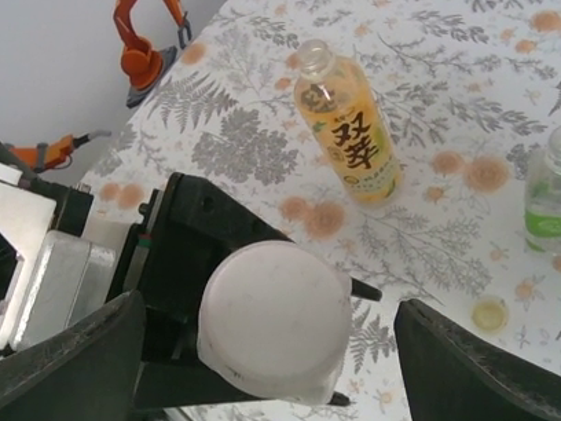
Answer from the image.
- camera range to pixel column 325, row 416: 50.2 cm
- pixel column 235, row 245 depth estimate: 25.2 cm
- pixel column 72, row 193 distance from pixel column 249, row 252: 7.9 cm
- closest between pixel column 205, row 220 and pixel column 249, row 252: pixel column 249, row 252
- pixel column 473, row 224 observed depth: 53.3 cm
